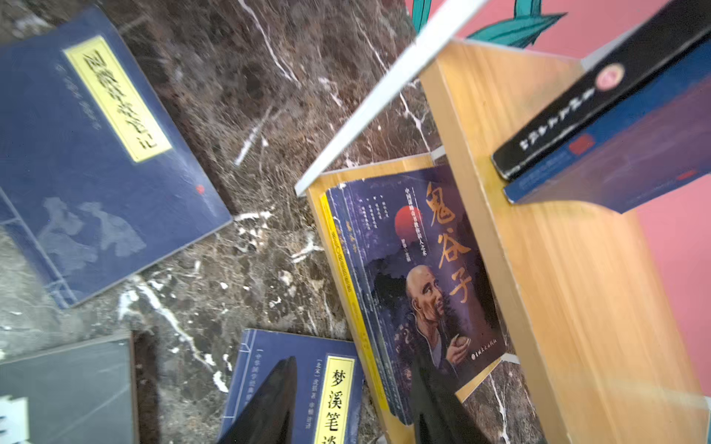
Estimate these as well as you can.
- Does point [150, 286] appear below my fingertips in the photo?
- no
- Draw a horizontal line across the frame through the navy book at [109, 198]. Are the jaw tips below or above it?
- below
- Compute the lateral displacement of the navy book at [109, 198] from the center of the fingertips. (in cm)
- left 19.8 centimetres
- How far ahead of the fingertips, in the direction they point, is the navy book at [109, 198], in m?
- 0.136 metres
